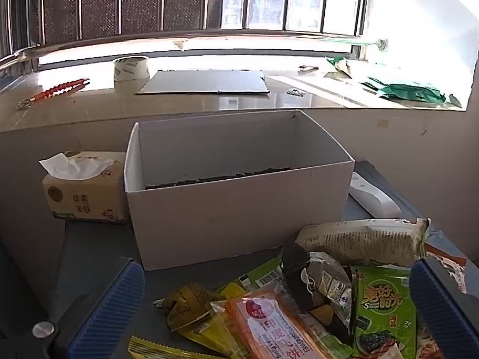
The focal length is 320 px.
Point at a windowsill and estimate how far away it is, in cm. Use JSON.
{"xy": [201, 101], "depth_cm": 59.1}
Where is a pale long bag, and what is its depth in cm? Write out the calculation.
Pixel: (363, 235)
Edges: (362, 219), (362, 265)
Apparent size = 265 − 219 = 46 px
Physical size ≈ 5.4 cm
Distance from the camera = focal length × physical size / apparent size = 320 × 5.4 / 46 = 37.6 cm
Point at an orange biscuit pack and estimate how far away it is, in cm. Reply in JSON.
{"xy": [285, 344], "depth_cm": 25.0}
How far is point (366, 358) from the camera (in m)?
0.262
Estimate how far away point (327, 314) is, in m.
0.288
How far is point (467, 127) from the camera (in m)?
0.768
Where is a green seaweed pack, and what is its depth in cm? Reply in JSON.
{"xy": [382, 308], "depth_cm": 31.4}
